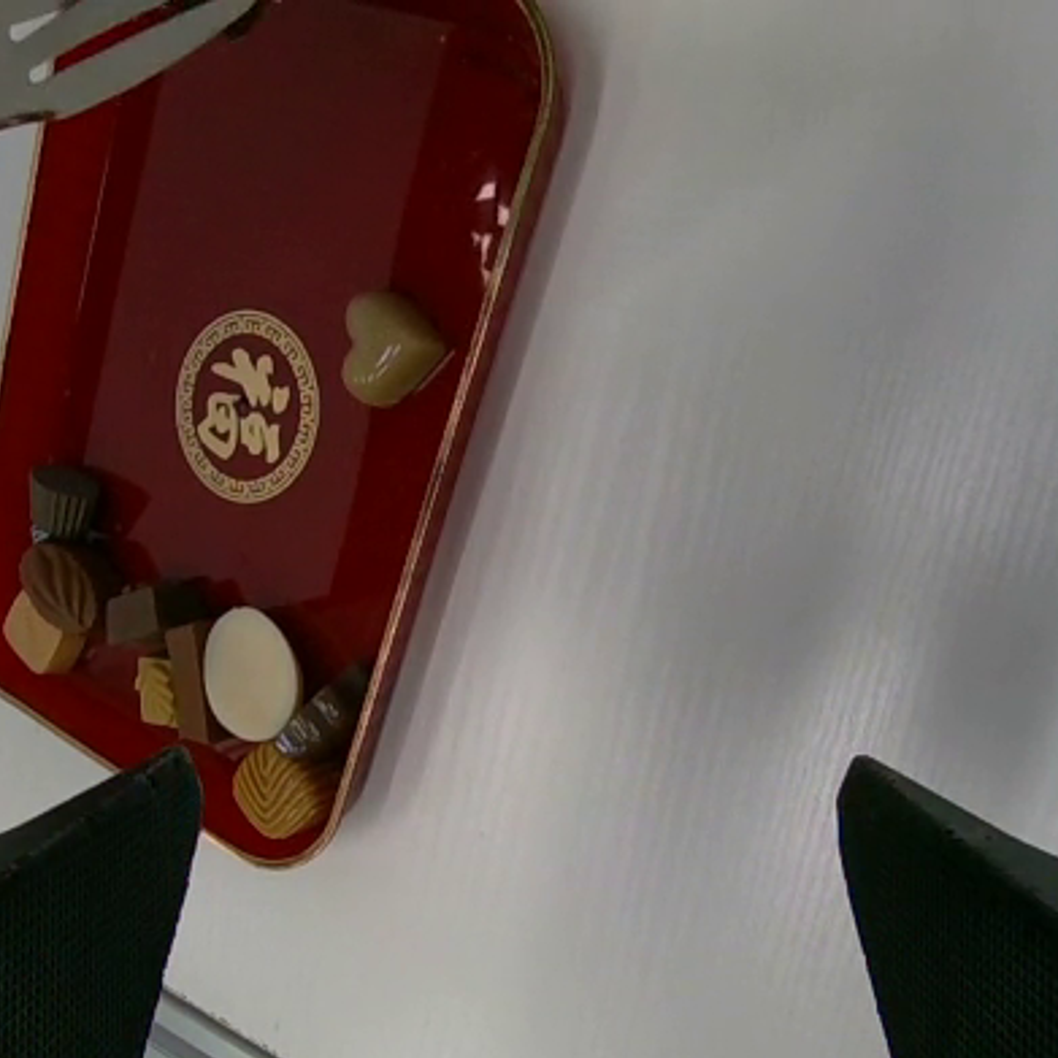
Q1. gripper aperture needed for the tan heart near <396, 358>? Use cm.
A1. roughly 2.6 centimetres

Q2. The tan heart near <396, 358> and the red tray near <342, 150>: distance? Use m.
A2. roughly 0.062 metres

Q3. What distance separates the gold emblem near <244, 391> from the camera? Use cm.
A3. roughly 30.9 centimetres

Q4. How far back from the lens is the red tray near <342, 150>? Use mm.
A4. roughly 284 millimetres

